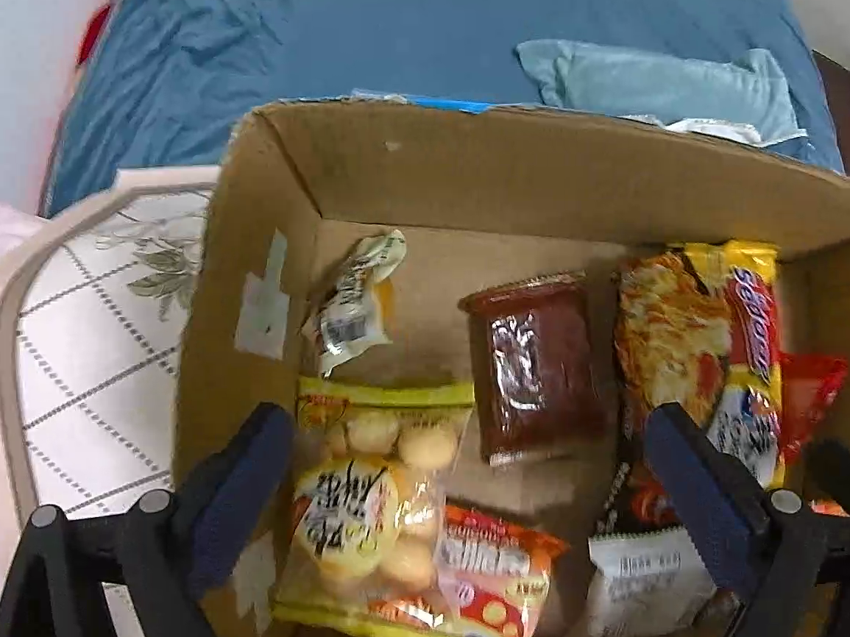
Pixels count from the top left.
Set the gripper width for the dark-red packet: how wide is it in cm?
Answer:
The dark-red packet has a width of 6.5 cm.
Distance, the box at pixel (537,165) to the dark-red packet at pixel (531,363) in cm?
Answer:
distance from the box to the dark-red packet is roughly 9.9 cm
